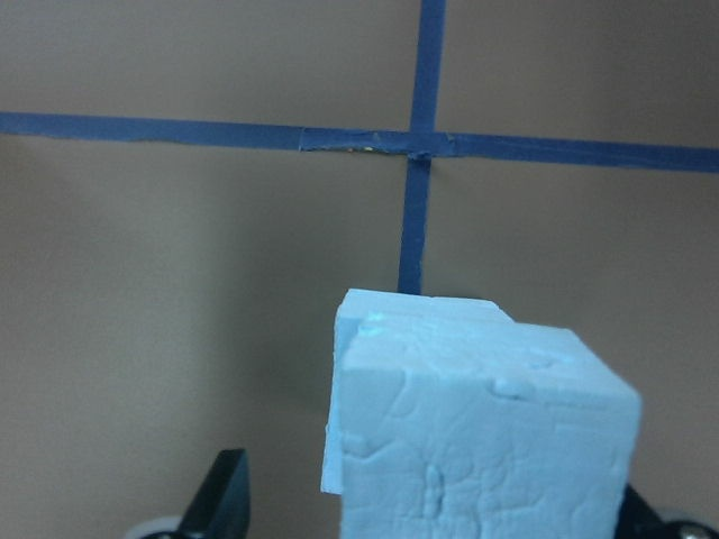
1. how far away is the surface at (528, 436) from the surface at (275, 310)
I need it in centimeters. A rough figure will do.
Around 14 centimeters
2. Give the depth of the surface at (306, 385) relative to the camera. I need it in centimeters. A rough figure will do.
Around 23 centimeters
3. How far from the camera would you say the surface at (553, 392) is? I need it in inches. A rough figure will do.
Around 4 inches
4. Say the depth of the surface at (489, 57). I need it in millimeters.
Around 212 millimeters
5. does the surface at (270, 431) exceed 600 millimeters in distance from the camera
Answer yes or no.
No
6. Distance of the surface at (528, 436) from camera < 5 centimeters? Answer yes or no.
No
